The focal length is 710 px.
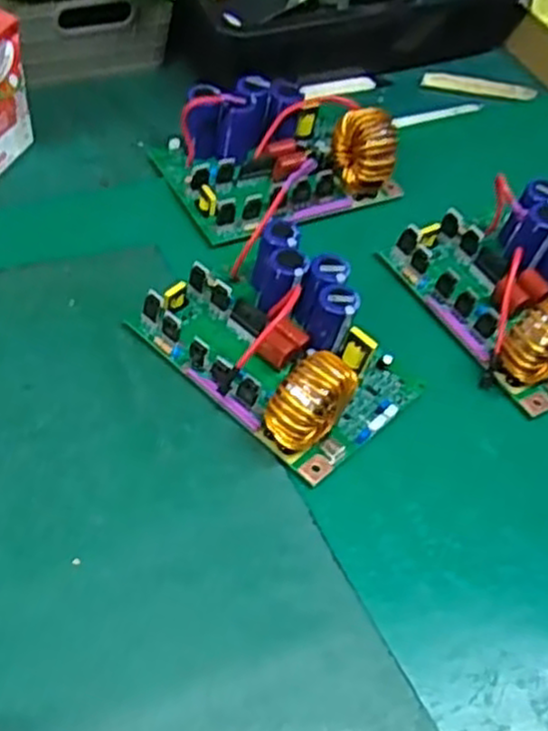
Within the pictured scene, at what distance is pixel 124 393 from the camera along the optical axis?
0.521 meters

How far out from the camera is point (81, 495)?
460 millimetres

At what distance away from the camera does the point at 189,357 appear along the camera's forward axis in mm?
541

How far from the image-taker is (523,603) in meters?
0.471

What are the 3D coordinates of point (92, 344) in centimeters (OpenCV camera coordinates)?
(-13.9, -1.5, 54.4)

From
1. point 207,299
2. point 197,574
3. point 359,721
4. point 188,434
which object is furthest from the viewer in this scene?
point 207,299

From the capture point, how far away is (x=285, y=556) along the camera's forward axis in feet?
1.502

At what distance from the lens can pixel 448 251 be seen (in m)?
0.667

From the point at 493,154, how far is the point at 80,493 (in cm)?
54.1

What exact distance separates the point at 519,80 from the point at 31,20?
51.1 centimetres

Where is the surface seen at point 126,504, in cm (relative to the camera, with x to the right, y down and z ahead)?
(-9.9, 9.3, 46.2)

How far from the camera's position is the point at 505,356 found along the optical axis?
1.896ft

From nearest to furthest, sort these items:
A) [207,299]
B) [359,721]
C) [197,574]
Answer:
[359,721], [197,574], [207,299]

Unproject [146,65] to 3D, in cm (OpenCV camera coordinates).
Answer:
(-13.6, -29.6, 79.2)

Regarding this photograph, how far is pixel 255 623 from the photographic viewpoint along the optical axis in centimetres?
42.4

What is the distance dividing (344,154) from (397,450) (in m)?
0.290

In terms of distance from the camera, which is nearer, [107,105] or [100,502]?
[100,502]

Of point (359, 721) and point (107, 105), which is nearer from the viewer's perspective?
point (359, 721)

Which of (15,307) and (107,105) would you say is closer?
(15,307)

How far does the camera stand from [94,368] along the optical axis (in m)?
0.529

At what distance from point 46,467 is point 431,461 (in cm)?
27.3

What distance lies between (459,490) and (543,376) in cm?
11.7

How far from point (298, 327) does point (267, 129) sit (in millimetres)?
230
